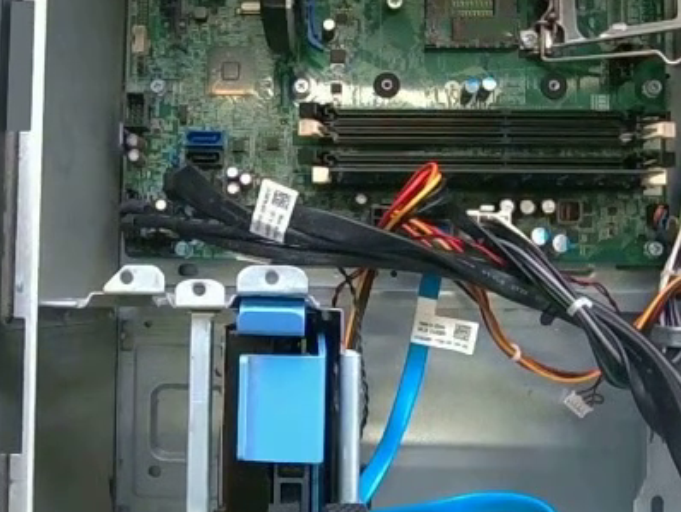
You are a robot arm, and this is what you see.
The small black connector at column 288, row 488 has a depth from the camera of 7 inches.
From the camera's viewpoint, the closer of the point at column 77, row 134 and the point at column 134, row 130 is the point at column 77, row 134.
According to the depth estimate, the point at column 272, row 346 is 7 inches from the camera.
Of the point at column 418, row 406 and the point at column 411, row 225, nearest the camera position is the point at column 411, row 225.
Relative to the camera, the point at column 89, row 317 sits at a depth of 11 inches.
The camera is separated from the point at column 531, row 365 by 12 inches.
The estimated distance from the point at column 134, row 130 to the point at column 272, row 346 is 7 inches.
